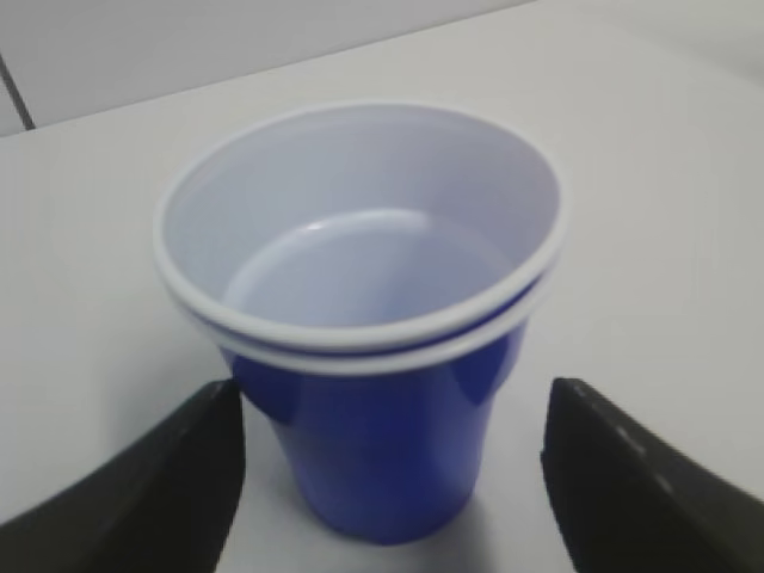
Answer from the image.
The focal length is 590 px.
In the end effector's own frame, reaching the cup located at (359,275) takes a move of 0.8 centimeters left, 2.0 centimeters up and 3.0 centimeters forward.
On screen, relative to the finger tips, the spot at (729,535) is lower.
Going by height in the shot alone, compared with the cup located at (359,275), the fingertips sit lower.
